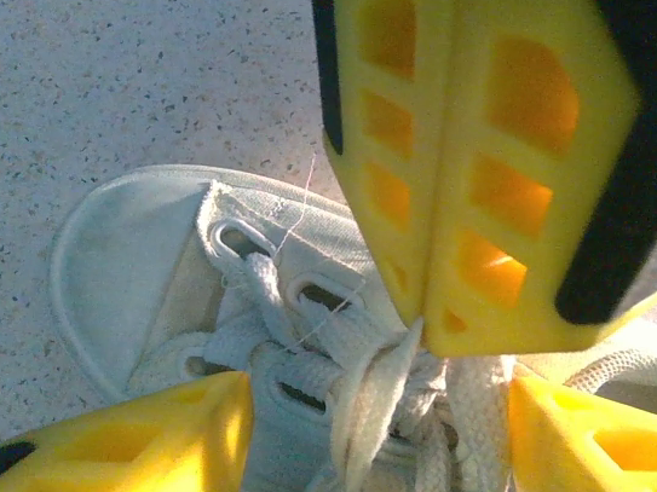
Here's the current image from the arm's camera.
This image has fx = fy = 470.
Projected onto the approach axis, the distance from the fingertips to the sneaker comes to 5.0 centimeters.
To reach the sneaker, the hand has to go left.
